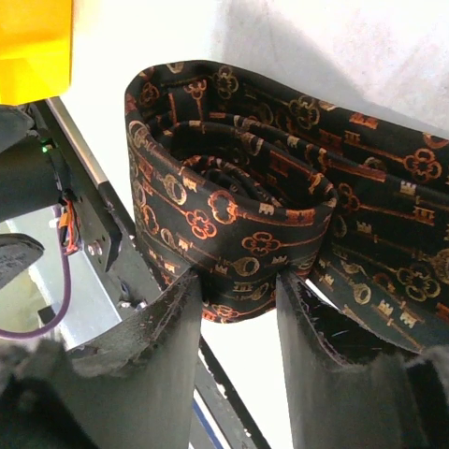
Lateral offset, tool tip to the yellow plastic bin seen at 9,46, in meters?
left by 0.132
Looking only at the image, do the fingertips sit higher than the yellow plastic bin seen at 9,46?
no
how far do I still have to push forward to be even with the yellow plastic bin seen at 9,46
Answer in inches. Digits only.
5.7
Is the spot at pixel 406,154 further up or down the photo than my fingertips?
up
